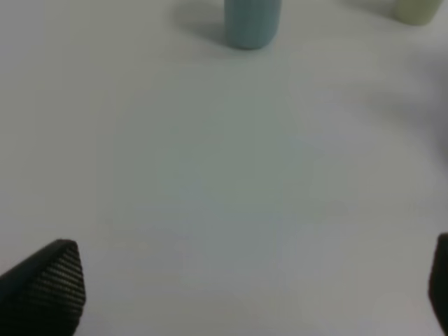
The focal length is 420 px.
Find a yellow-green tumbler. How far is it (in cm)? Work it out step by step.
Pixel: (420, 10)
Edge pixels: (390, 12), (435, 12)
Apparent size = 435 − 390 = 45 px
True size ≈ 5.1 cm
Depth = focal length × true size / apparent size = 420 × 5.1 / 45 = 47.6 cm
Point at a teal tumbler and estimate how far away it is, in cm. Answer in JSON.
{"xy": [250, 20], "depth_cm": 44.1}
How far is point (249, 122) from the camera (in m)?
0.414
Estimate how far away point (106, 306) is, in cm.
30.2
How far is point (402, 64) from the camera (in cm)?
46.5
